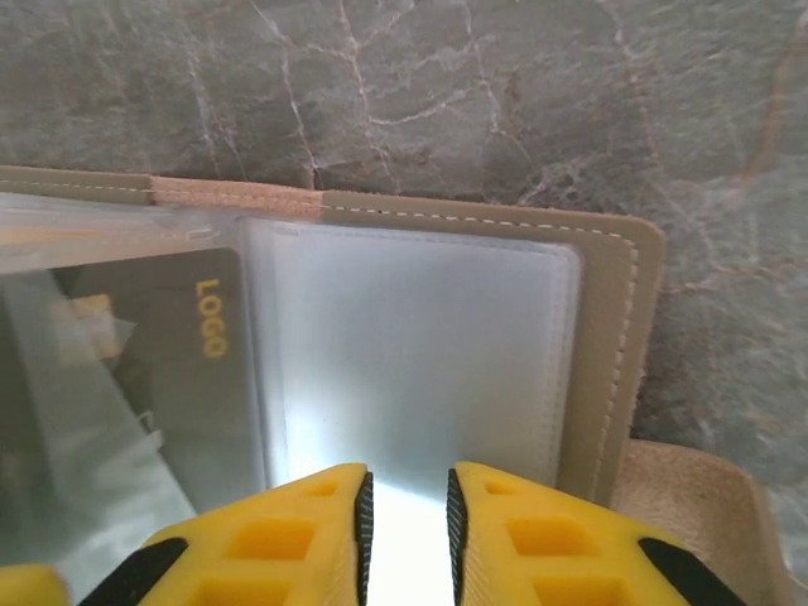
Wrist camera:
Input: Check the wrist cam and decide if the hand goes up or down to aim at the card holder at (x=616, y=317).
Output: up
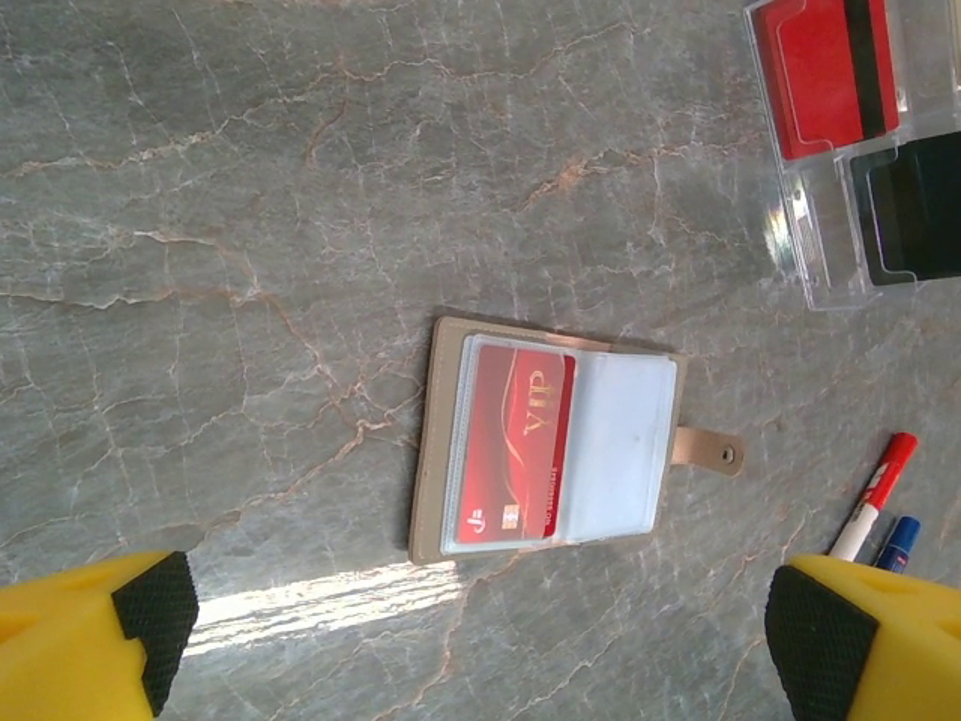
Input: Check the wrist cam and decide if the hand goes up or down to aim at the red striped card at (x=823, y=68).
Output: up
